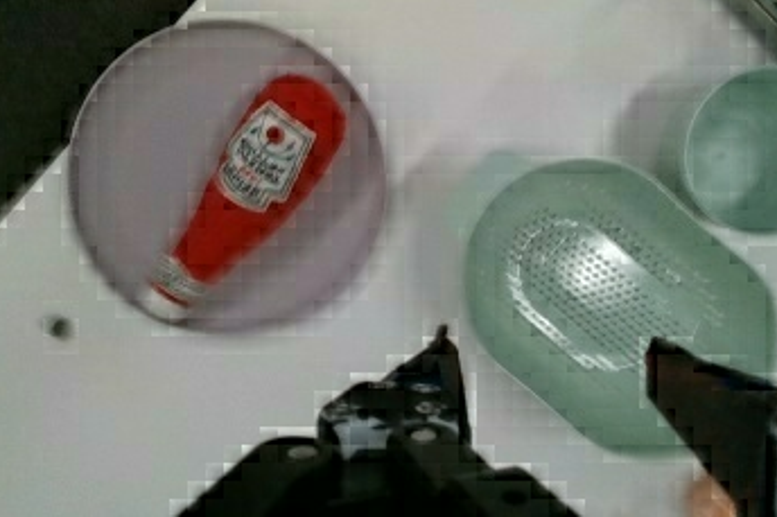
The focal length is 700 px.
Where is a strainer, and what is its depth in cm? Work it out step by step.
Location: (620, 299)
Edge pixels: (533, 394), (692, 219)
Size in pixels = sqrt((692 - 533)^2 + (394 - 219)^2) = 236 px
Physical size: about 18.1 cm
Distance from the camera = focal length * physical size / size in pixels = 700 * 18.1 / 236 = 53.7 cm
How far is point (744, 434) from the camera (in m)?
0.135
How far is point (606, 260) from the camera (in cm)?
54.6
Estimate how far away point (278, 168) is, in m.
0.544
